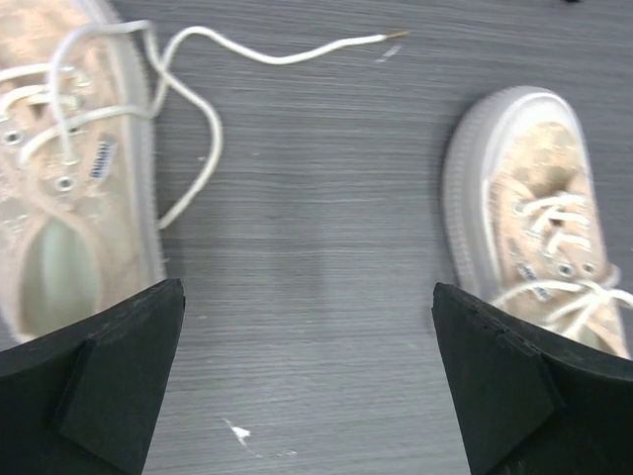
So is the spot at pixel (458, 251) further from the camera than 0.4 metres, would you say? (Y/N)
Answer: N
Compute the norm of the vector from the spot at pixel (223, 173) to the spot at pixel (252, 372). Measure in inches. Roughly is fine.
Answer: 5 inches
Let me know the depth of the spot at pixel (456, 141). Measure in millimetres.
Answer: 315 millimetres
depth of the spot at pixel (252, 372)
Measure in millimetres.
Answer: 295 millimetres
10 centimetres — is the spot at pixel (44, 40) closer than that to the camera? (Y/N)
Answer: N
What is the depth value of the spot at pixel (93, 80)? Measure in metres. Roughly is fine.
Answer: 0.24 metres
